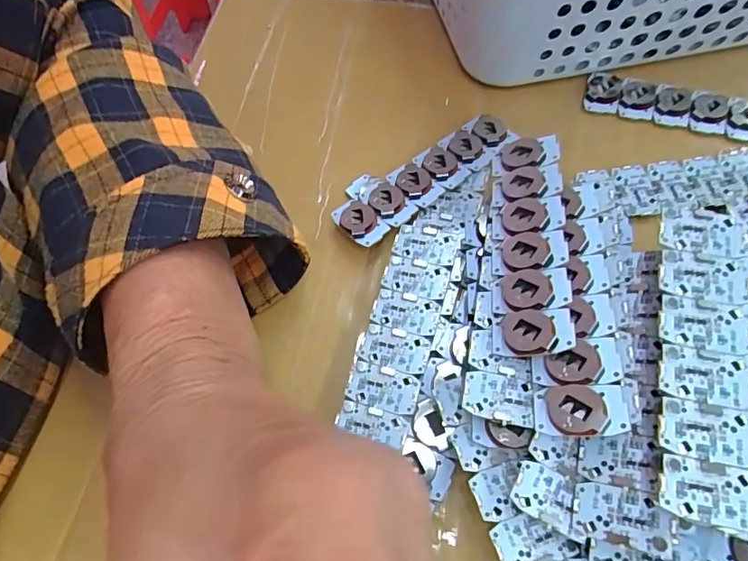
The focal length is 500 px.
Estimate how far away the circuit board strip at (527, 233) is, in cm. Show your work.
Opposite edges: (520, 137), (536, 357)
True size ≈ 9.3 cm
Apparent size = sqrt((536 - 520)^2 + (357 - 137)^2) = 221 px
Distance = focal length * true size / apparent size = 500 * 9.3 / 221 = 21.0 cm
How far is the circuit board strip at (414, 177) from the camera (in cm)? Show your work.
Opposite edges: (340, 229), (497, 119)
True size ≈ 9.8 cm
Apparent size = sqrt((497 - 340)^2 + (229 - 119)^2) = 192 px
Distance = focal length * true size / apparent size = 500 * 9.8 / 192 = 25.5 cm
